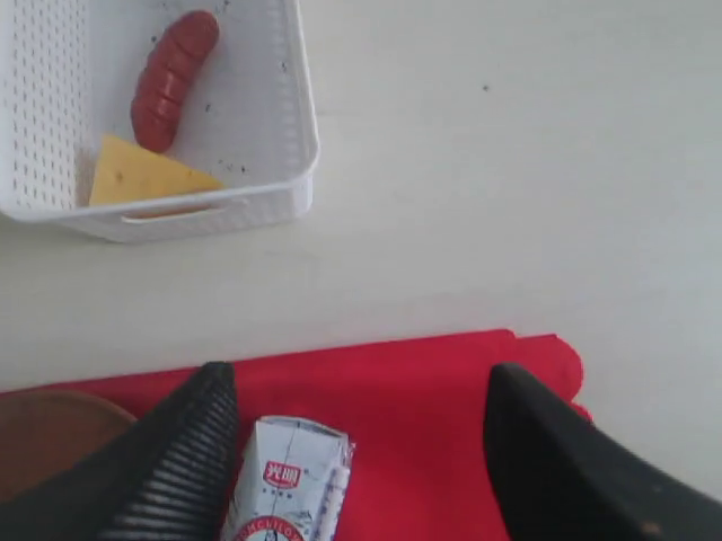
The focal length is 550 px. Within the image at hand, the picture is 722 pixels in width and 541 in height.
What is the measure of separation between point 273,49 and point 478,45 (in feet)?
0.440

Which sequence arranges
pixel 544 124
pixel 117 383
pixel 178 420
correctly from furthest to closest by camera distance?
pixel 544 124 > pixel 117 383 > pixel 178 420

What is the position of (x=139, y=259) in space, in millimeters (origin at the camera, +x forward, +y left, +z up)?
(335, 132, -7)

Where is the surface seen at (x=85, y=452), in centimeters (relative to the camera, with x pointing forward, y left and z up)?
(29.8, 14.5, -10.8)

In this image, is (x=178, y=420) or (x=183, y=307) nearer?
(x=178, y=420)

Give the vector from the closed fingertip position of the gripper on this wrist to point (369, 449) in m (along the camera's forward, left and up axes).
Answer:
(0.177, -0.004, -0.073)

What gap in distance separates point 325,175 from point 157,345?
0.142 metres

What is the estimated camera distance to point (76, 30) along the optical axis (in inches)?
13.81

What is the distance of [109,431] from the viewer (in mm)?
298

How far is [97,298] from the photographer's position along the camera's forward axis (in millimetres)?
330

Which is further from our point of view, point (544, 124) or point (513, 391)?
point (544, 124)

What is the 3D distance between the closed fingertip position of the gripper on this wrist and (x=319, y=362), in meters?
0.196

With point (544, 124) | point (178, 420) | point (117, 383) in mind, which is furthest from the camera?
point (544, 124)

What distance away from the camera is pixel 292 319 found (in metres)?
0.325

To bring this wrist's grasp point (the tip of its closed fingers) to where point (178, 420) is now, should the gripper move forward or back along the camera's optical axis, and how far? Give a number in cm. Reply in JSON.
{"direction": "back", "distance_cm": 3.0}

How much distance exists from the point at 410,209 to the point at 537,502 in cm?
25.8

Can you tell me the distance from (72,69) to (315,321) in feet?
0.693

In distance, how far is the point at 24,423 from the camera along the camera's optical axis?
300 mm

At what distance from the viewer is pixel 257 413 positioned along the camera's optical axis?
11.97 inches

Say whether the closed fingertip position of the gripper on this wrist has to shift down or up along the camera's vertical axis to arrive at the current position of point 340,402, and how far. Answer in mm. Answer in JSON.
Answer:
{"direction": "down", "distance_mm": 50}

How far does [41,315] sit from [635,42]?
40.9 centimetres

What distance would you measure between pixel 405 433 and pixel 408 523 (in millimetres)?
45

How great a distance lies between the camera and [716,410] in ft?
1.031

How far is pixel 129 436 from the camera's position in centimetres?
8.5

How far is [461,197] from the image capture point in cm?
34.3

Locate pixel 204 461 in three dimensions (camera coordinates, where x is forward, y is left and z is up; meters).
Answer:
(0.097, 0.027, -0.037)

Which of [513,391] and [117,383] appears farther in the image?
[117,383]
